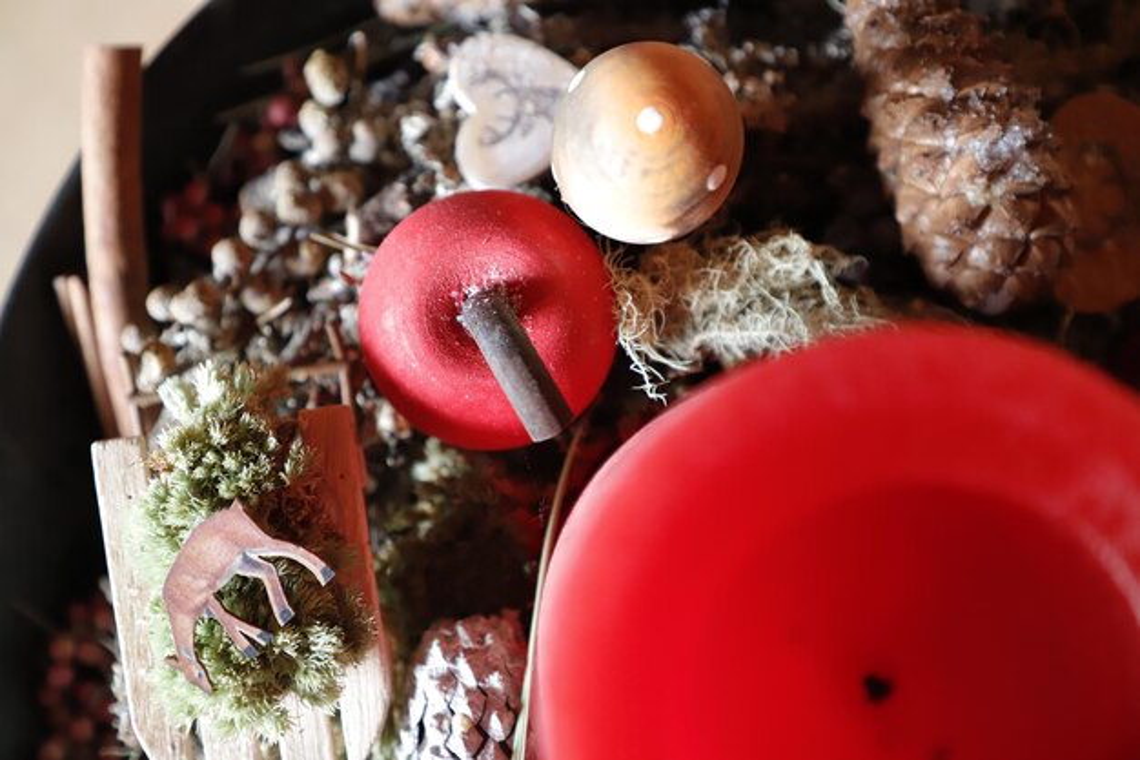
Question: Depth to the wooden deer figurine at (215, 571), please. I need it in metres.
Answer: 0.291 metres

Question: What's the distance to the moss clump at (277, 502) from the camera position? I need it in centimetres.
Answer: 30.4 centimetres

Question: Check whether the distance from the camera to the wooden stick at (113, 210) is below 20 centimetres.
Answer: no

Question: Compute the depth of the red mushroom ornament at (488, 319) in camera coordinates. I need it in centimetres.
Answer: 30.1 centimetres

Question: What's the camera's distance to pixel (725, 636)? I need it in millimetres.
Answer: 284 millimetres

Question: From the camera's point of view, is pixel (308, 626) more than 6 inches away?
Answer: yes

